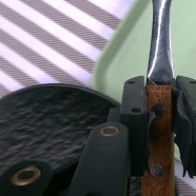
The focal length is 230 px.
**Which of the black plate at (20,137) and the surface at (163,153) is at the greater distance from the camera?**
The black plate at (20,137).

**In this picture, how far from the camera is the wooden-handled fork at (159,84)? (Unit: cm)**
9.4 centimeters.

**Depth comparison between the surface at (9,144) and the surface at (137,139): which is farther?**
The surface at (9,144).

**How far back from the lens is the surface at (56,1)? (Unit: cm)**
23.5 centimeters.

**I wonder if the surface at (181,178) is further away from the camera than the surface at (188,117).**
Yes.

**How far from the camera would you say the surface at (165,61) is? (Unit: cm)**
9.5 centimeters.

